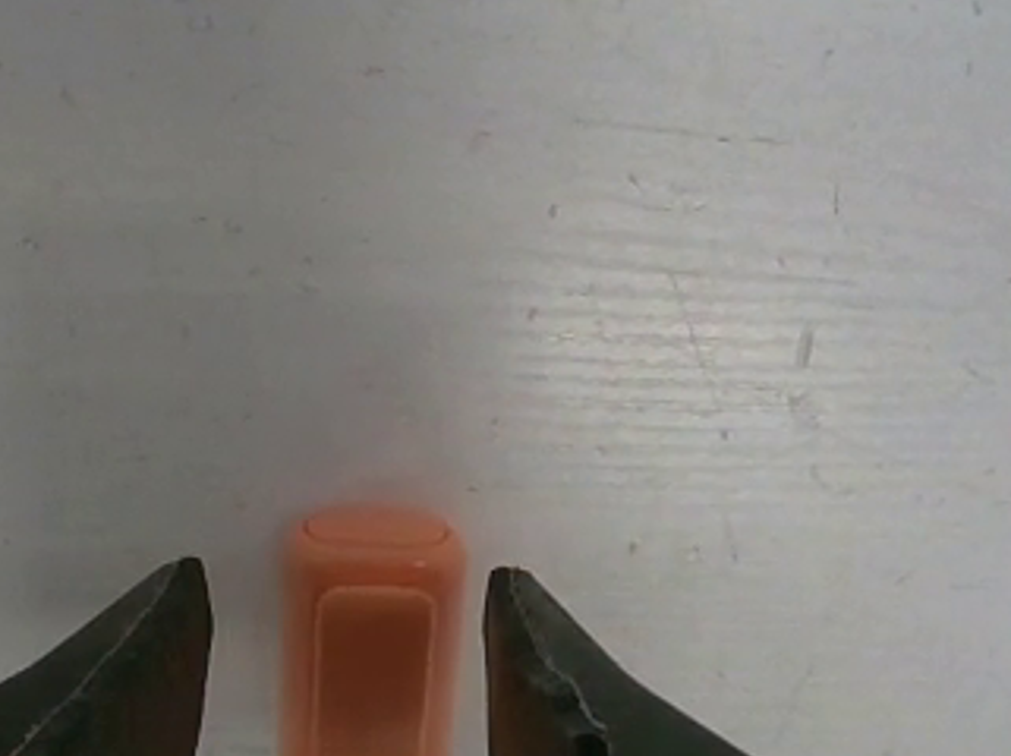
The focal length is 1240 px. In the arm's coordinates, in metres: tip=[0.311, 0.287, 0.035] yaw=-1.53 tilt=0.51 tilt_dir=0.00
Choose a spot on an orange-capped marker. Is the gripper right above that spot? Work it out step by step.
Orange-capped marker: pixel (373, 571)
Spot straight below the gripper: (346, 584)
Error right in the picture ≈ 0.003 m
Error up in the picture ≈ 0.000 m
Picture right, in the arm's axes = (cos(yaw), sin(yaw)) = (cos(-1.53), sin(-1.53)) = (0.041, -0.999)
Picture up, in the arm's axes = (-sin(yaw), cos(yaw)) = (0.999, 0.041)
Move = error right × picture right + error up × picture up = 0.003 × (0.041, -0.999) + 0.000 × (0.999, 0.041) = (0.000, -0.003) m
New position = tip + move = (0.311, 0.287) + (0.000, -0.003) = (0.311, 0.284) m
Length of the move = √(0.000² + (-0.003)²) = 0.003 m
Lined up (within 0.02 m)? 0.003 < 0.02, so yes
